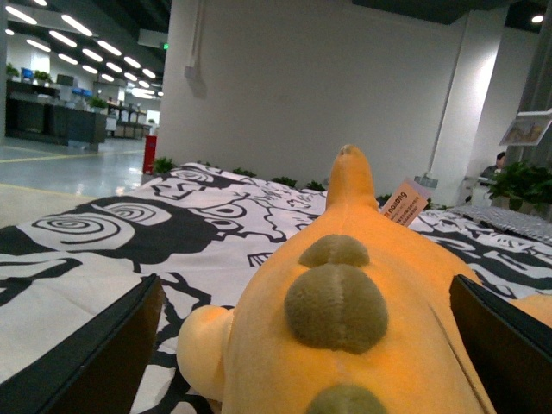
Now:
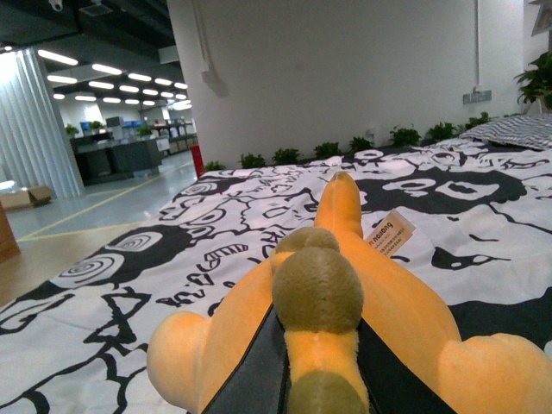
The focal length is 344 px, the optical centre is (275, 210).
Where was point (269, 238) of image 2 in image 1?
hidden
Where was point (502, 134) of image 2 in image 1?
[496, 221]
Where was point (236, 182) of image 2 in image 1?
[234, 182]
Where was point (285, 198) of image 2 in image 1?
[309, 217]
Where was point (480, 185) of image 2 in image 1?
[527, 264]
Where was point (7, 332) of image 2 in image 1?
out of view
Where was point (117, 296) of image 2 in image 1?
[164, 285]
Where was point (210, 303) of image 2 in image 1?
hidden
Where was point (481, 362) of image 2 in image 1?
out of view
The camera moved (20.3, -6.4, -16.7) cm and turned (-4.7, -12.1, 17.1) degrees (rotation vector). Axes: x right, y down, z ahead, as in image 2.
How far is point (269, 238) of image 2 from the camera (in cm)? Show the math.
In image 1: hidden, so can't triangulate
Estimated depth: about 64.1 cm
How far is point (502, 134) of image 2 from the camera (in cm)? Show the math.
In image 1: (496, 221)
Lens distortion: small
Corrected for the turn = (496, 221) rotated by (4.7, 12.1, -17.1) degrees = (606, 102)
Parallax in x = 606 - 502 = 104 px
Pixels from centre = 606 - 275 = 331 px
Depth = (focal length * move right - pixels from centre * move ahead) / parallax = (344 * 20.3 - 331 * (-16.7)) / 104 = (6983.2 - (-5527.7)) / 104 = 12510.9 / 104 = 120.3 cm
